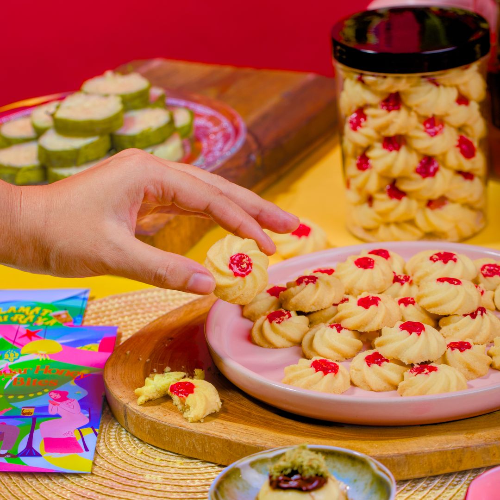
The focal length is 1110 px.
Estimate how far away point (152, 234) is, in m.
0.786
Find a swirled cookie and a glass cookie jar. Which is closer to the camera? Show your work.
Swirled cookie: at (237, 269), depth ≈ 64.0 cm
Glass cookie jar: at (414, 121), depth ≈ 75.0 cm
Compare the depths: 64.0 < 75.0
Closer to the camera: swirled cookie
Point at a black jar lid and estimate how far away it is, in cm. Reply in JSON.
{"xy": [411, 39], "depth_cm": 75.4}
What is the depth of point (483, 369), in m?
0.608
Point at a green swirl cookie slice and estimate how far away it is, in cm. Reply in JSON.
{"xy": [70, 149], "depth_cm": 85.6}
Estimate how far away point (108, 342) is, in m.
0.703
